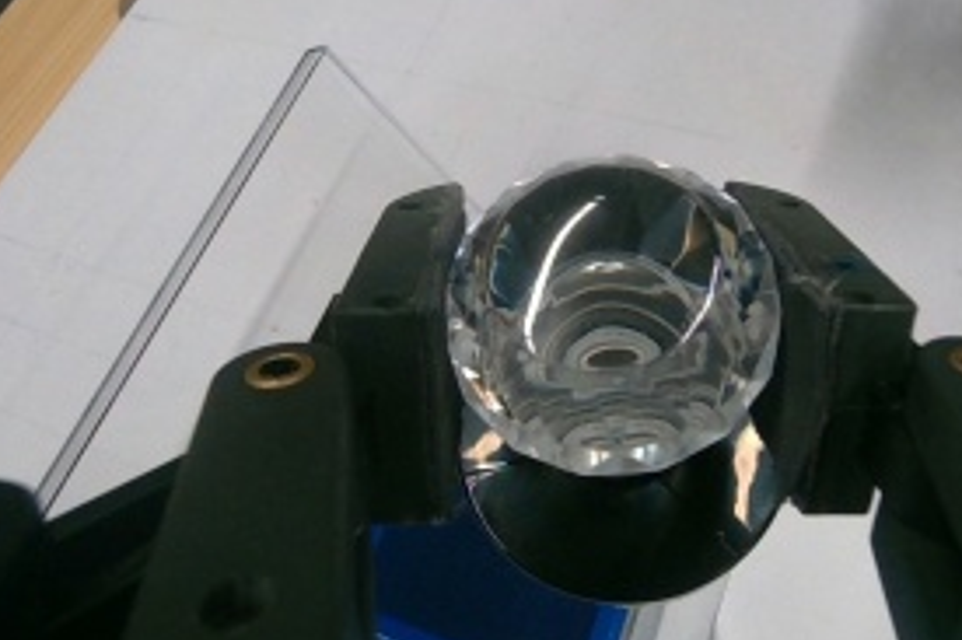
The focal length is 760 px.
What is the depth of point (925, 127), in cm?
26.9
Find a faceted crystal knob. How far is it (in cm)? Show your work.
Pixel: (610, 278)
Edge pixels: (613, 162), (613, 473)
Size in the image = 473 − 162 = 311 px
Real size ≈ 4.0 cm
Distance from the camera = focal length × real size / size in the image = 760 × 4.0 / 311 = 9.8 cm
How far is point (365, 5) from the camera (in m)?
0.334
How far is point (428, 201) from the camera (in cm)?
11.1
